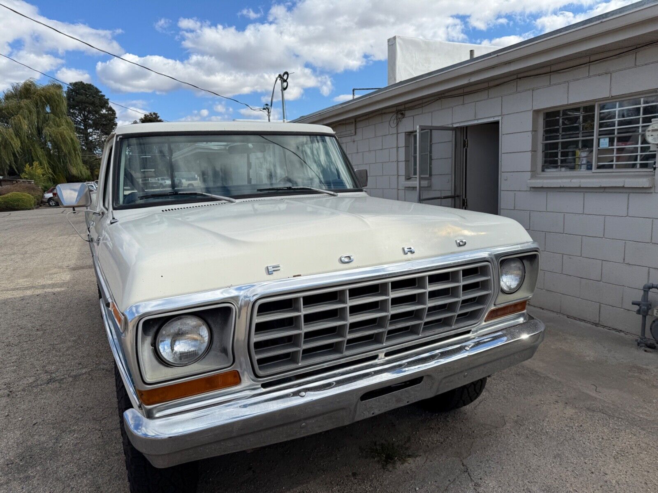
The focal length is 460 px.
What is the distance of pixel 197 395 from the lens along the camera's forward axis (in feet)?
5.93

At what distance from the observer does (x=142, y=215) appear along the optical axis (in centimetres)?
280

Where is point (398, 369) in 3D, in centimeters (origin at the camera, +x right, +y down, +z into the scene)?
(32, 57, 213)

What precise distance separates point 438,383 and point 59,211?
25.9m

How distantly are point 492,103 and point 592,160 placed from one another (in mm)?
1451

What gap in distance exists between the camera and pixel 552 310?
17.7 ft

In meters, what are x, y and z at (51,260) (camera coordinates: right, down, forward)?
(-5.73, 0.28, 9.59)

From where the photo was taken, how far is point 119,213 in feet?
9.47

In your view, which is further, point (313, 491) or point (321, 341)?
point (313, 491)

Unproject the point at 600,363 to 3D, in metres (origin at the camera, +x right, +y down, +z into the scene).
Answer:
(2.31, 1.00, 3.96)

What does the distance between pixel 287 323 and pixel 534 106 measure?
15.0ft

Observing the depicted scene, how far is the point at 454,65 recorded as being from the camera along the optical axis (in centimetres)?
586

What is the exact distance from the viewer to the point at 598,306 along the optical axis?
4875mm

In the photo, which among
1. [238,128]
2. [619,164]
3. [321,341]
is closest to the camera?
[321,341]

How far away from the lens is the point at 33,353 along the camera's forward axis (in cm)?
446

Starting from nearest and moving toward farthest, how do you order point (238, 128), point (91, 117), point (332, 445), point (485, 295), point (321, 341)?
point (321, 341)
point (485, 295)
point (332, 445)
point (238, 128)
point (91, 117)

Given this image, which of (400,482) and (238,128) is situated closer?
(400,482)

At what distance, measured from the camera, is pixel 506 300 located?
2521 millimetres

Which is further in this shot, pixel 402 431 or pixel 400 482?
pixel 402 431

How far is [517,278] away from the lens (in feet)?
8.33

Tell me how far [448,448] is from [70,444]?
2359mm

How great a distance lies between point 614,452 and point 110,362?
12.8 ft

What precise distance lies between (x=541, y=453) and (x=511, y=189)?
12.1 feet
